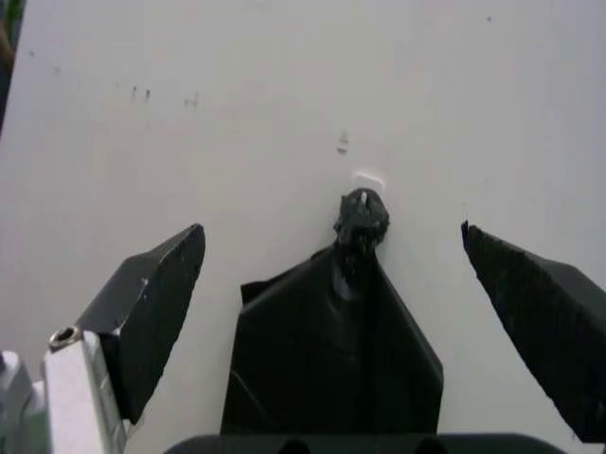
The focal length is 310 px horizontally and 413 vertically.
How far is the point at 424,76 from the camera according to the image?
468 mm

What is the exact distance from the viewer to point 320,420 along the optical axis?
0.44 metres

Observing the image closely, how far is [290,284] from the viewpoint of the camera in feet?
1.54

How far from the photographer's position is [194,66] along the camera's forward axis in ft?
1.82

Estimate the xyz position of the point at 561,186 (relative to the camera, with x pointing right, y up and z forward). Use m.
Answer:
(0.362, 0.044, 0.420)

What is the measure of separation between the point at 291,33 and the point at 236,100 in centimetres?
12.6

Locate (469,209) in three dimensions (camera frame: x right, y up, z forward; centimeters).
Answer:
(24.7, 2.2, 44.4)

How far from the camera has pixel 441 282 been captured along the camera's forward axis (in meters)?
0.45

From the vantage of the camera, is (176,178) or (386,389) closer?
(386,389)

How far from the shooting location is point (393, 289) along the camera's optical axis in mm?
438

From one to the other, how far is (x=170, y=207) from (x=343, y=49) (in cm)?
36.0

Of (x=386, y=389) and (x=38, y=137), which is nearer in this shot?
(x=386, y=389)

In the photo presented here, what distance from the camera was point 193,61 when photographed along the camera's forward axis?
0.56 meters

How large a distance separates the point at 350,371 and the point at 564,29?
47.1 centimetres

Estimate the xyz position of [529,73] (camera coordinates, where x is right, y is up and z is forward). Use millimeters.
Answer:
(331, 168, 436)

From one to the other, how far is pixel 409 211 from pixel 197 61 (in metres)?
0.42

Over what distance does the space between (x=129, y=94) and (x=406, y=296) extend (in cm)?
56.8

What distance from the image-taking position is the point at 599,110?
41.5 centimetres

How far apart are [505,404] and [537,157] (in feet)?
0.86

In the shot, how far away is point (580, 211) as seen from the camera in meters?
0.41
